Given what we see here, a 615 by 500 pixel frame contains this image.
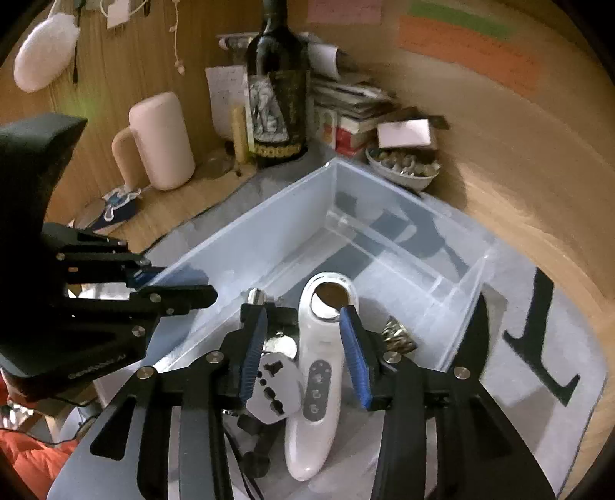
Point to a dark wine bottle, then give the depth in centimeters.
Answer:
(279,89), 21.6 centimeters

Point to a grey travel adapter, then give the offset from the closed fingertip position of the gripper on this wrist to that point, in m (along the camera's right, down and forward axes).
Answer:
(275, 389), offset (-0.015, 0.035, -0.017)

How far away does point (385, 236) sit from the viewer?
22.1 cm

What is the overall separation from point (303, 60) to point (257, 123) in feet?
0.327

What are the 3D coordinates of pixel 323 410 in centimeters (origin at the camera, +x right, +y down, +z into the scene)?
(1.4, 9.8, 12.8)

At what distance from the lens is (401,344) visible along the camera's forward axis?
14.9cm

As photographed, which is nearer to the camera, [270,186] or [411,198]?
[411,198]

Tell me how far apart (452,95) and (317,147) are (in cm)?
21.8

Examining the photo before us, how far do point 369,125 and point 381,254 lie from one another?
176 mm

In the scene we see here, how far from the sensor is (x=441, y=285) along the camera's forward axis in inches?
7.57

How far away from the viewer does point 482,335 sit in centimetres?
17.1

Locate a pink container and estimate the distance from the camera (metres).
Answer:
[162,142], 0.271 metres

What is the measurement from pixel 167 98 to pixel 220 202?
17.9cm

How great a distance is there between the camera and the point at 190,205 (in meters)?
0.309

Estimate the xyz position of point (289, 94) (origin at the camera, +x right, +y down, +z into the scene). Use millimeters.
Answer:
(-14, -183, 224)

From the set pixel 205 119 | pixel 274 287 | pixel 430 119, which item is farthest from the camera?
pixel 205 119

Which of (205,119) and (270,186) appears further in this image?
(205,119)

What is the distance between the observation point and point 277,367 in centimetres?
11.9

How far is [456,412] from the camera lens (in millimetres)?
50

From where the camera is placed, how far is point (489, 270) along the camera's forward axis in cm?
21.5
